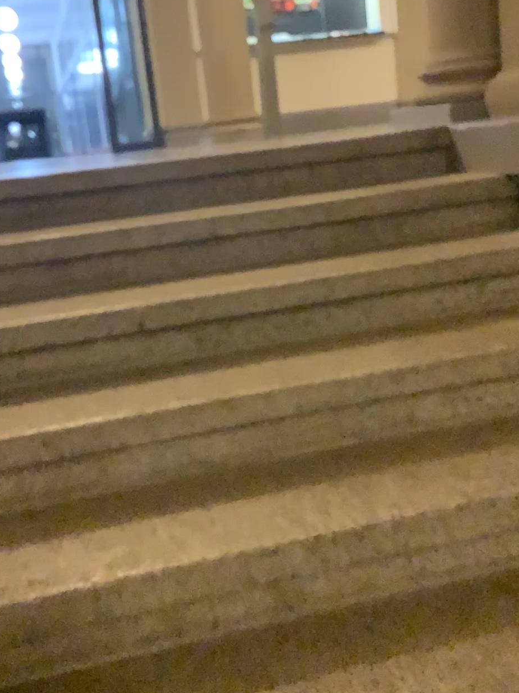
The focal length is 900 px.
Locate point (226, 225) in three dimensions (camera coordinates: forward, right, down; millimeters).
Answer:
(2483, -92, -337)

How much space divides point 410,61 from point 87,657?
2.53 meters

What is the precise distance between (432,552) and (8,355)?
1.02 m

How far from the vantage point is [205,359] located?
6.82 feet

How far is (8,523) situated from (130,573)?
0.34 metres

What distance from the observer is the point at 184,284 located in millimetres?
2221

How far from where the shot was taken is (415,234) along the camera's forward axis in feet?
8.18

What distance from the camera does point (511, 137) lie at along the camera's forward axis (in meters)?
2.40

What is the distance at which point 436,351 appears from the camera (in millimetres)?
1947

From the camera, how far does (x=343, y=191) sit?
2608 mm

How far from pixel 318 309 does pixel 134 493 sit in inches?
27.1

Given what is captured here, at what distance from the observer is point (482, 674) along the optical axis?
137 centimetres

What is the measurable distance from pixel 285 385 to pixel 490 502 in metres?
0.46

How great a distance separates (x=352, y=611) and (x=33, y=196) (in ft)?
5.19

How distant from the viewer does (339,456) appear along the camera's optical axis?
6.06 ft

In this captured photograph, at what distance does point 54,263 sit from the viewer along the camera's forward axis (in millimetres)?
2347

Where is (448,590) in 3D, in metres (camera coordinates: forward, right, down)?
(1.59, 0.33, 0.42)

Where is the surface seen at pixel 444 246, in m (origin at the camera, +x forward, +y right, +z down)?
(2.30, 0.47, -0.26)
